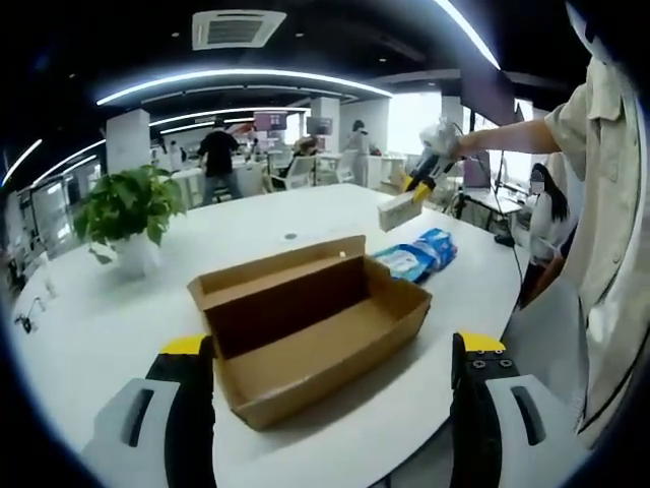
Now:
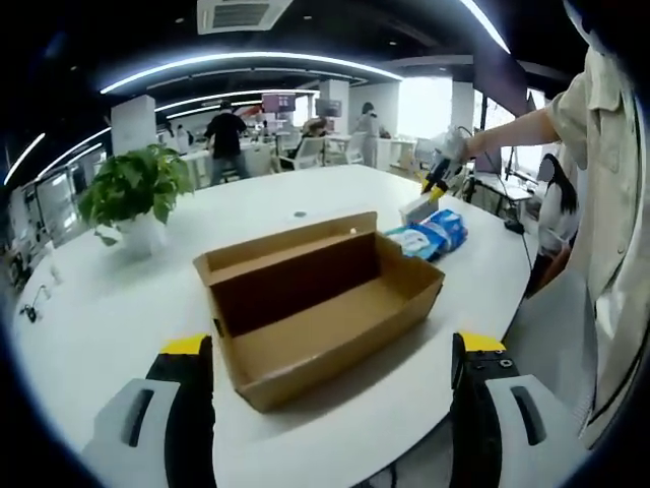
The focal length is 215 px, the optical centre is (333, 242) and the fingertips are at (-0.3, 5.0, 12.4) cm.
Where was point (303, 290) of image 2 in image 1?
[294, 313]
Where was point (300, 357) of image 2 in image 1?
[293, 378]
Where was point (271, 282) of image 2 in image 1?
[263, 306]
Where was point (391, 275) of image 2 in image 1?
[381, 296]
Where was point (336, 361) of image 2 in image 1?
[327, 382]
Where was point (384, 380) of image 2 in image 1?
[375, 398]
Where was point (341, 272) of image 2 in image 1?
[332, 295]
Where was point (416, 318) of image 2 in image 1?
[407, 337]
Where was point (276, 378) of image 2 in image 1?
[270, 399]
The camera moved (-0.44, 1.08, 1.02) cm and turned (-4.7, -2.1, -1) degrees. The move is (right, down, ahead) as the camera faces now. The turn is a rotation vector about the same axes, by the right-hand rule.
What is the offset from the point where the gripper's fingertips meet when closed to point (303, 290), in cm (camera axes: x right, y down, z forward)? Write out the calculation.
Match in image 1: (294, 313)
Lens distortion: small
Without the rotation = (294, 313) rotated by (4.7, 2.1, 1) degrees = (302, 293)
Disparity in y = 293 - 290 = 3 px, too small to triangulate
Estimated depth ≈ 33.4 cm
Right of the camera ≈ -4.8 cm
Down from the camera ≈ 7.6 cm
From the fingertips = (right, down, depth) - fingertips = (-4.8, 7.6, 33.4) - (-0.3, 5.0, 12.4) = (-4.5, 2.6, 21.0) cm
Would closing now pinch that exact spot? no
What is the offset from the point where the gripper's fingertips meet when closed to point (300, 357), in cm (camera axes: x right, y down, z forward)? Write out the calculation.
Match in image 1: (293, 378)
Lens distortion: too large to triangulate
Estimated depth ≈ 25.5 cm
Right of the camera ≈ -4.3 cm
Down from the camera ≈ 15.2 cm
From the fingertips = (right, down, depth) - fingertips = (-4.3, 15.2, 25.5) - (-0.3, 5.0, 12.4) = (-4.0, 10.2, 13.1) cm
Would closing now pinch that exact spot? no
